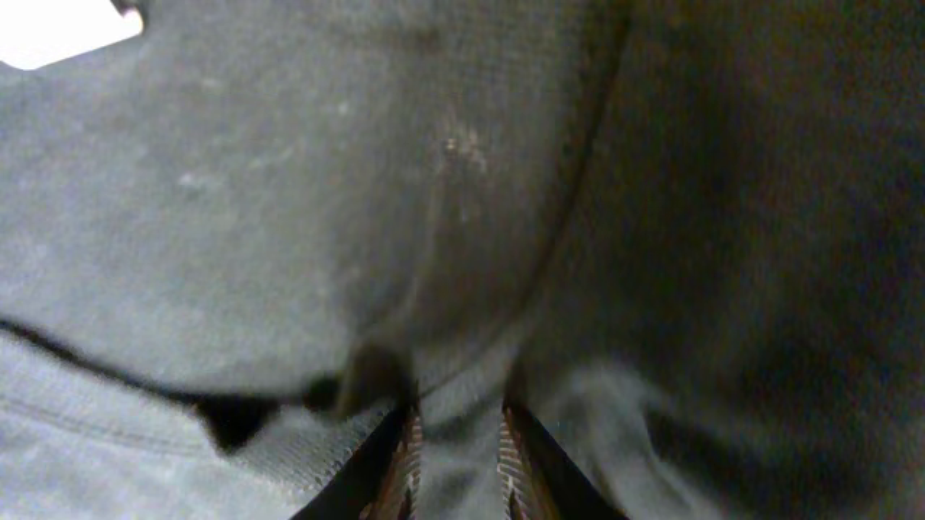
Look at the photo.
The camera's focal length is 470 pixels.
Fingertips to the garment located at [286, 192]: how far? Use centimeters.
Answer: 5.8
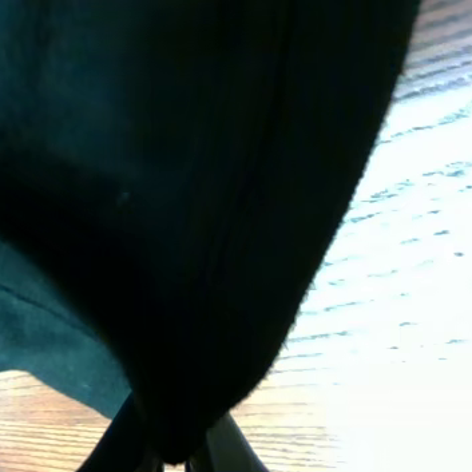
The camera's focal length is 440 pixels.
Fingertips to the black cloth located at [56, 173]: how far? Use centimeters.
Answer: 7.2
